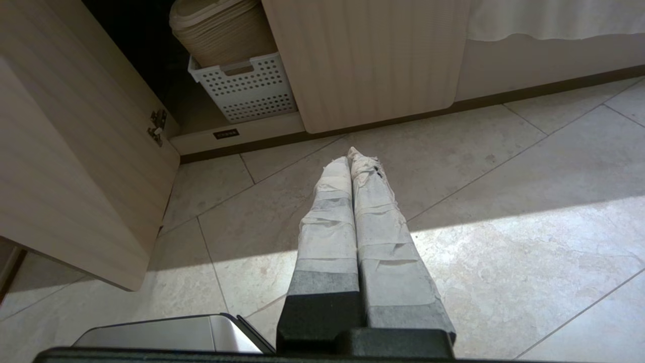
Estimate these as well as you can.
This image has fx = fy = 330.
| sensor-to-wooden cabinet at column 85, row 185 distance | 650 mm |
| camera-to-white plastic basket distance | 872 mm |
